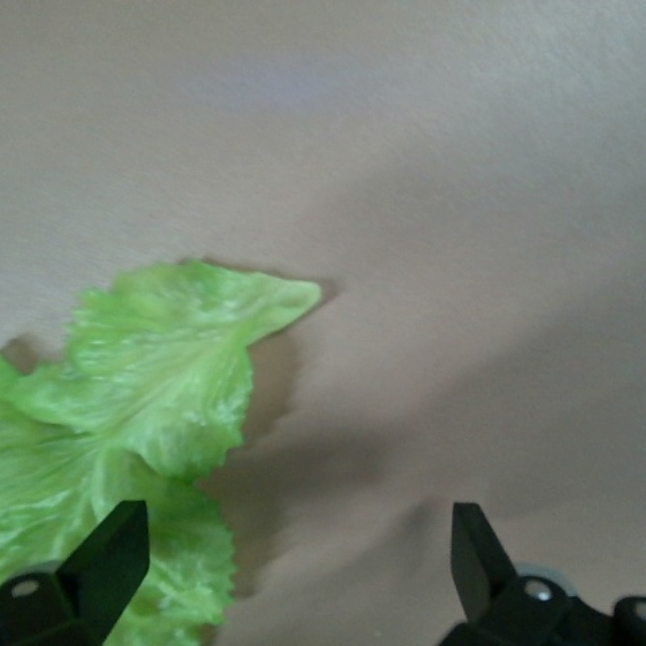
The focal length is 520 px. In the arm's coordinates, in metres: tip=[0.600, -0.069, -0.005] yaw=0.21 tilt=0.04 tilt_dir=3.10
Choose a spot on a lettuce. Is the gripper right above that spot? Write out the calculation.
Lettuce: at (19, 460)
Going straight down, the gripper lands at: (304, 514)
Error right in the picture ≈ -0.083 m
Error up in the picture ≈ 0.022 m
Picture right, in the arm's axes = (cos(yaw), sin(yaw)) = (cos(0.21), sin(0.21)) = (0.978, 0.208)
Picture up, in the arm's axes = (-sin(yaw), cos(yaw)) = (-0.208, 0.978)
Move = error right · picture right + error up · picture up = -0.083 · (0.978, 0.208) + 0.022 · (-0.208, 0.978) = (-0.086, 0.004) m
Target = tip + move = (0.600, -0.069) + (-0.086, 0.004) = (0.514, -0.065) m
Length of the move = √((-0.086)² + 0.004²) = 0.086 m
Lined up (within 0.02 m)? 0.086 ≥ 0.02, so no
